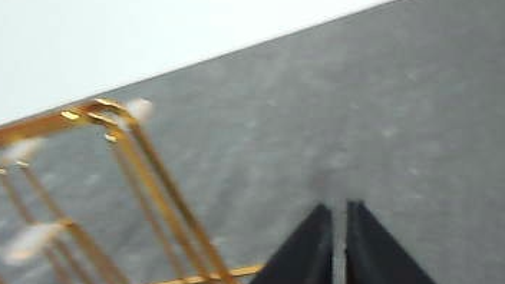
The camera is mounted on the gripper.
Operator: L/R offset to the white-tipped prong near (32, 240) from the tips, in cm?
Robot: 13.3 cm left
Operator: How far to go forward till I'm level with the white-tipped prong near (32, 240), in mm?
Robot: 133 mm
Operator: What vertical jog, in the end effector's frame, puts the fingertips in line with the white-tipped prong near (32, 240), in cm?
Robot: 10.0 cm down
